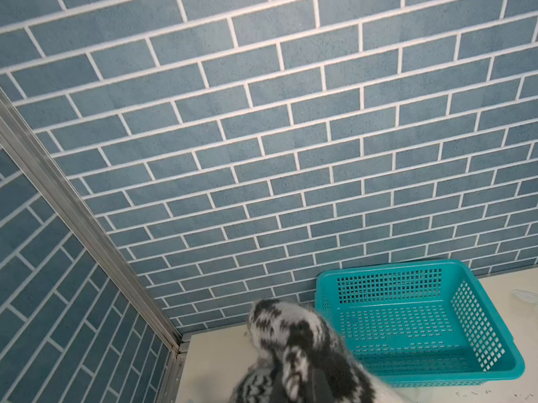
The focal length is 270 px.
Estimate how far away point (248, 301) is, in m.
0.714
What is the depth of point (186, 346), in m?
0.731
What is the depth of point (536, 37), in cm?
42.2
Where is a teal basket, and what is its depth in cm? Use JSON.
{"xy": [417, 320], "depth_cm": 65.1}
